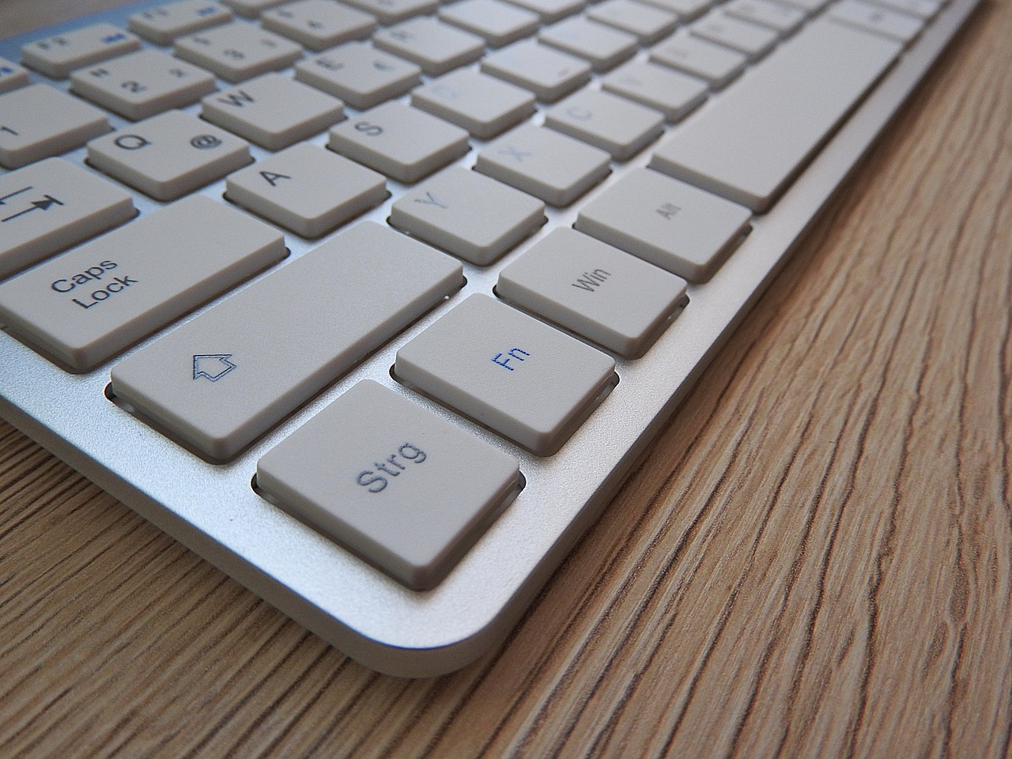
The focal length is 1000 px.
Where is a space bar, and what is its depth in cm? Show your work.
Pixel: (777, 115)
Opposite edges: (686, 181), (885, 38)
Size in pixels = √((885 − 686)² + (181 − 38)²) = 245 px
True size ≈ 3.6 cm
Depth = focal length × true size / size in pixels = 1000 × 3.6 / 245 = 14.7 cm
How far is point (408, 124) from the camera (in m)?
0.132
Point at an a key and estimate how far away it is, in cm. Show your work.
Pixel: (261, 346)
Opposite edges: (143, 413), (437, 252)
Size in pixels = √((437 − 143)² + (413 − 252)²) = 335 px
True size ≈ 3.2 cm
Depth = focal length × true size / size in pixels = 1000 × 3.2 / 335 = 9.6 cm
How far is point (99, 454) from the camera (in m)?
0.089
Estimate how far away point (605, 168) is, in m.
0.131
